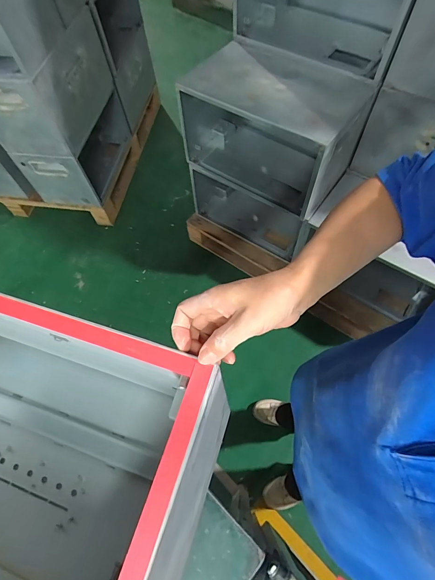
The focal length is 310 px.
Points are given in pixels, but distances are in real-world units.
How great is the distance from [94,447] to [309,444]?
0.336m

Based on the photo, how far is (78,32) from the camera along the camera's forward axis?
1.241 m

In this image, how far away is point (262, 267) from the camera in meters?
1.397

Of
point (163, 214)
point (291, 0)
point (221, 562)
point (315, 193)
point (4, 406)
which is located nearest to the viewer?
point (221, 562)

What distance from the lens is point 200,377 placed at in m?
0.254

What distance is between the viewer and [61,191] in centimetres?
149.2

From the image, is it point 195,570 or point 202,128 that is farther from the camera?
point 202,128

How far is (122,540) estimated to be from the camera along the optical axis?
457 millimetres

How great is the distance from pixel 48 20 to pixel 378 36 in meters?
1.180

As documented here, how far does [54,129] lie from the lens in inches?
46.98

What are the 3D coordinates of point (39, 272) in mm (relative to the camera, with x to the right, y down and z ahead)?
(-859, -85, 1504)

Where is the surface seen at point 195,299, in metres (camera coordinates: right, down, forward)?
(-0.019, 0.008, 0.271)

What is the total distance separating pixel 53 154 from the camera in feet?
4.279

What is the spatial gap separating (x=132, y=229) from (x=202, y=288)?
489 mm

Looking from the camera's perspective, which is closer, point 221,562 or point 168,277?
point 221,562

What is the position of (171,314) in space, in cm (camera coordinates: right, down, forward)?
(-21.4, 11.1, 144.4)

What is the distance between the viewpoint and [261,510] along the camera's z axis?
107.3 centimetres

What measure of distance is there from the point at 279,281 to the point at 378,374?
4.45 inches

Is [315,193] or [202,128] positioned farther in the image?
[202,128]

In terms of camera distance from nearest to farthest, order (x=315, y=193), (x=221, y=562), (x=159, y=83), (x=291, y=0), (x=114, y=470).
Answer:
(x=221, y=562)
(x=114, y=470)
(x=315, y=193)
(x=291, y=0)
(x=159, y=83)

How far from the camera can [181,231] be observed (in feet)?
5.304

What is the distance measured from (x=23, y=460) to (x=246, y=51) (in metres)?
1.297

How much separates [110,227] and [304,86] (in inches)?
45.38
